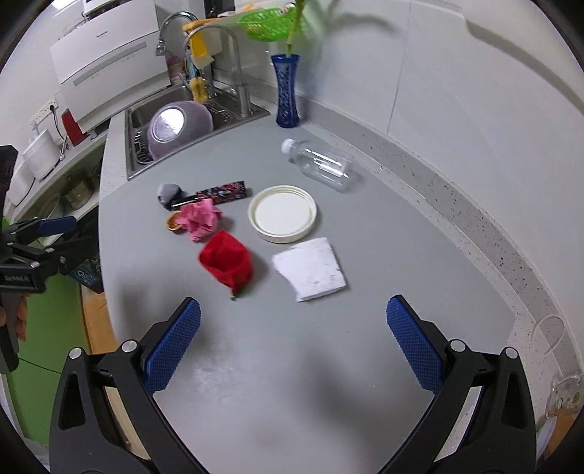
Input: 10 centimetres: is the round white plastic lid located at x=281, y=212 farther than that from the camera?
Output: yes
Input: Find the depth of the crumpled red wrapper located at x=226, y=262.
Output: 24.1 centimetres
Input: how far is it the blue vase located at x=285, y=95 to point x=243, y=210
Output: 28.3 centimetres
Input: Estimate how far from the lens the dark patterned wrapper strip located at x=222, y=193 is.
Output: 33.3 centimetres
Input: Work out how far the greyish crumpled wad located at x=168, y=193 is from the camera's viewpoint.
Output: 32.7 centimetres
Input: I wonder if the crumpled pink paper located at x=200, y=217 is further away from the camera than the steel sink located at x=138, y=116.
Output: no
